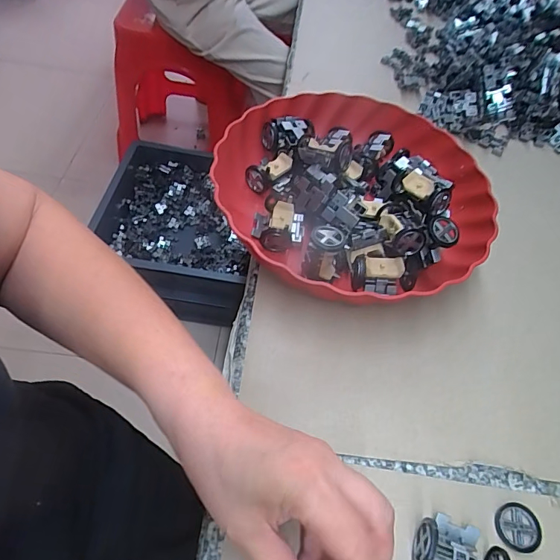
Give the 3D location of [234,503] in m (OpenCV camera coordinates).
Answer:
(-0.023, 0.112, 0.213)

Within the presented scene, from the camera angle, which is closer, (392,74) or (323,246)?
(323,246)

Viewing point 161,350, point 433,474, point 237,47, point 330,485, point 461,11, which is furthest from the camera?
point 237,47

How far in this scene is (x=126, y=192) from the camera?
1.23 metres

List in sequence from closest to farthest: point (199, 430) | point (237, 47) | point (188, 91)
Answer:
point (199, 430)
point (237, 47)
point (188, 91)

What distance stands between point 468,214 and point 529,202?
130 mm

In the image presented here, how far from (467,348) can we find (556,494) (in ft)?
0.37

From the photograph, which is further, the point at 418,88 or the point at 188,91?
the point at 188,91

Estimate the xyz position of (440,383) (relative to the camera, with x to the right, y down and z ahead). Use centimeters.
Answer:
(12.3, 7.9, 32.7)

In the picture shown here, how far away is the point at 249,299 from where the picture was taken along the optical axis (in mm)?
351

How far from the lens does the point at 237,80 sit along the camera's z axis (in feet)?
3.79

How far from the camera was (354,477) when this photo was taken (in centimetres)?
21.9

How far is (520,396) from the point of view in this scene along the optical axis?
0.33m

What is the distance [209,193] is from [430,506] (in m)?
1.09

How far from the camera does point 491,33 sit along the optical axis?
589 mm

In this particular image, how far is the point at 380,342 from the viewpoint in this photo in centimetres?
33.8

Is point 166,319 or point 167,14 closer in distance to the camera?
point 166,319

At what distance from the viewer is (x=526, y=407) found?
0.33 m

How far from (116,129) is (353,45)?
1056 mm

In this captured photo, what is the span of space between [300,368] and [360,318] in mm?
66

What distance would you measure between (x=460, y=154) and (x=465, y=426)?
25.8 cm

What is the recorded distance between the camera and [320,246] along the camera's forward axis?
32.8 cm

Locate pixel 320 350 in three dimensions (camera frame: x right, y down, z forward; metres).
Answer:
(0.031, 0.054, 0.330)
